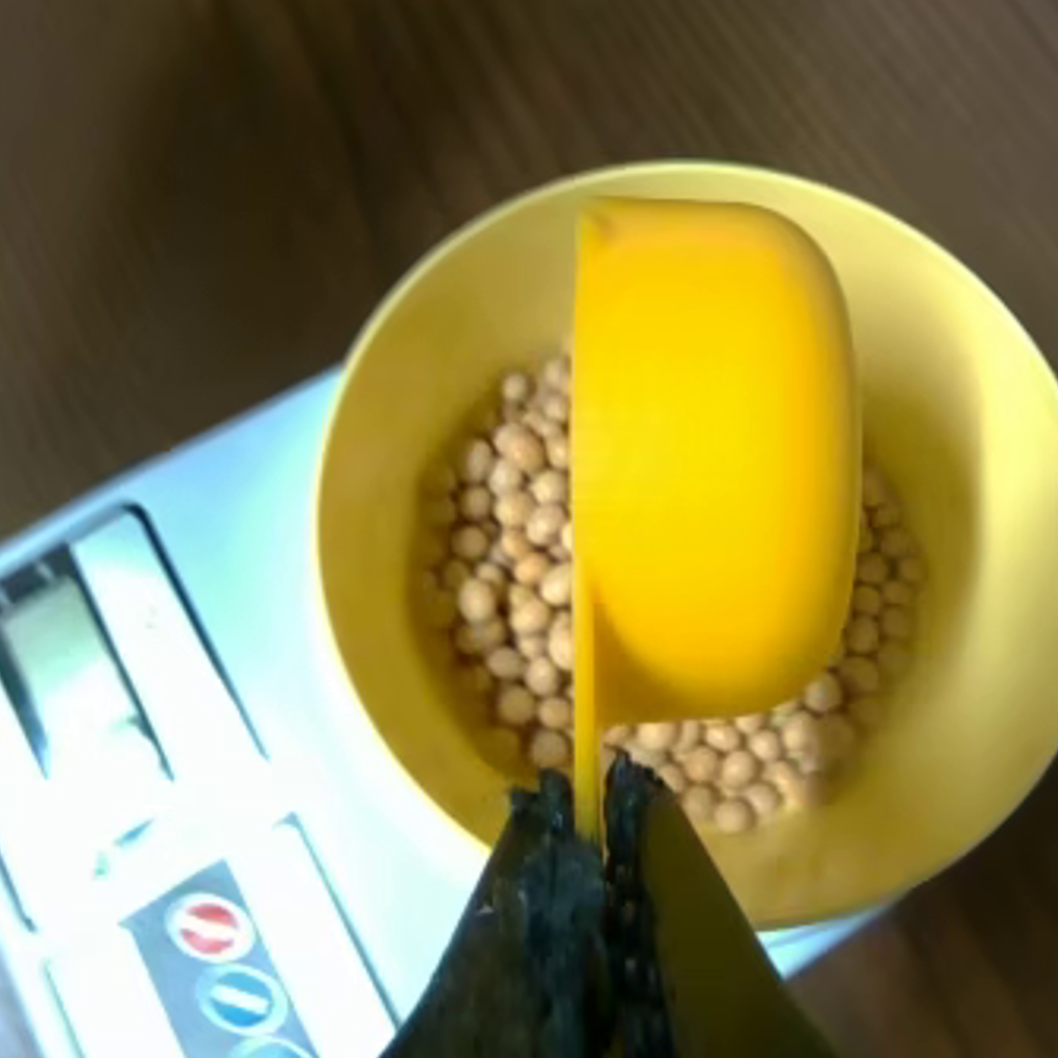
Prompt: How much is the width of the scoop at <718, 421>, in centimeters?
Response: 3.0 cm

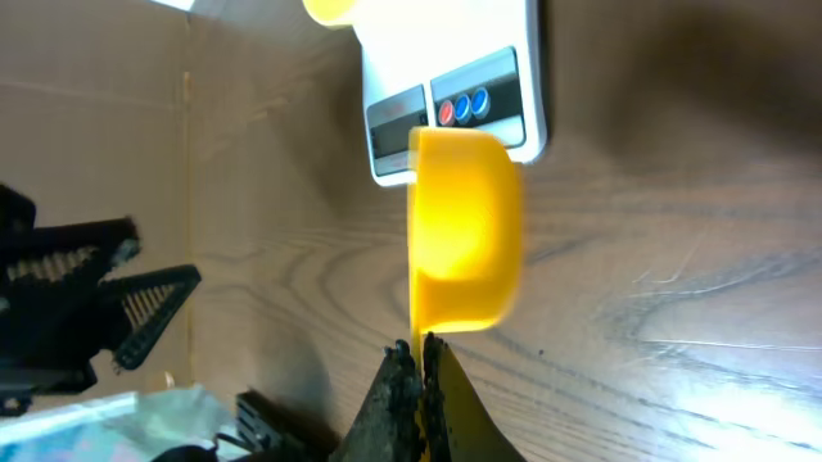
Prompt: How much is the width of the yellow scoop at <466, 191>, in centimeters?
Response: 2.8 cm

